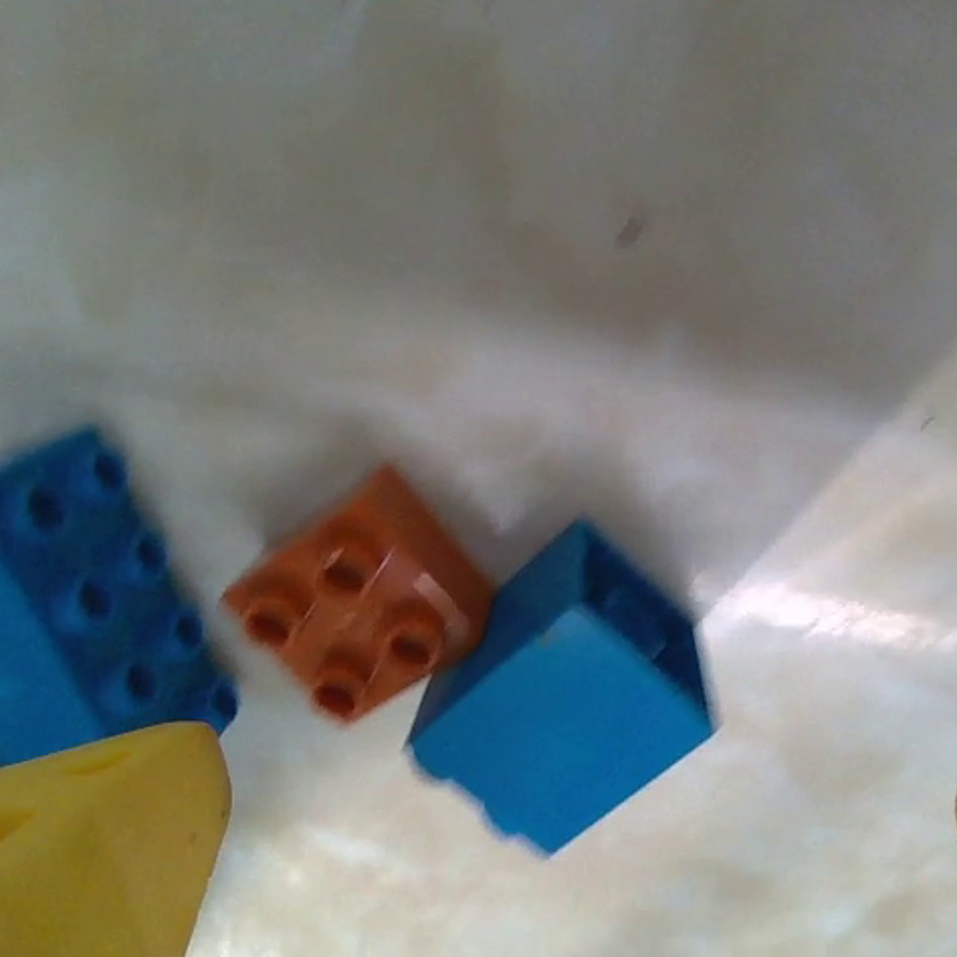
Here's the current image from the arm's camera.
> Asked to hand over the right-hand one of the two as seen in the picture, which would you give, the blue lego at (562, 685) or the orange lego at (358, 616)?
the blue lego
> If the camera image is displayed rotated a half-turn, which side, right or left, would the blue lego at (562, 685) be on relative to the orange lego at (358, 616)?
left
